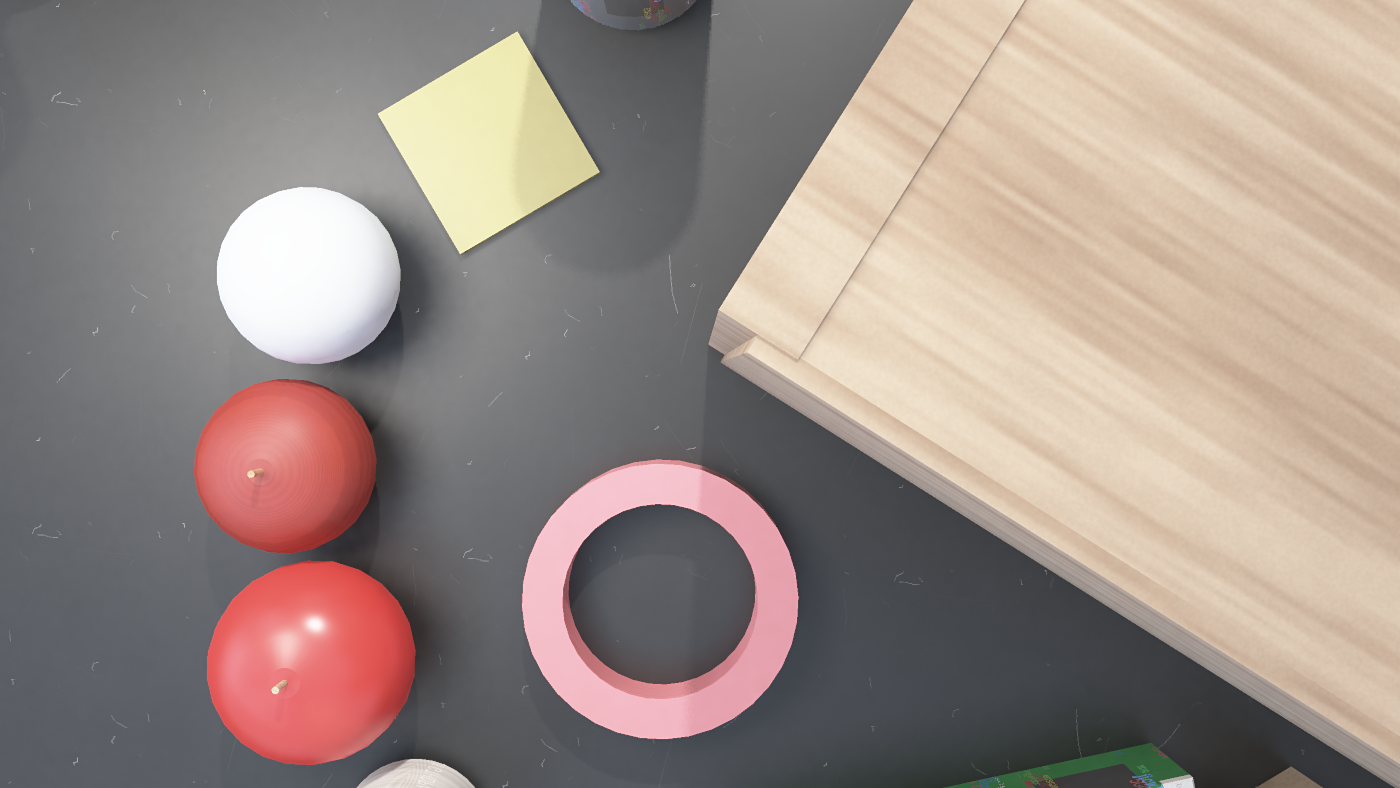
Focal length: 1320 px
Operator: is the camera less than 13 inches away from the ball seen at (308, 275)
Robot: Nope.
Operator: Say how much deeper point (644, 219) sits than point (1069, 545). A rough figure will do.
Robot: Just about 12 inches.
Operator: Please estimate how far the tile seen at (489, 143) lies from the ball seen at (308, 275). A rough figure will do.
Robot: Approximately 4 inches.
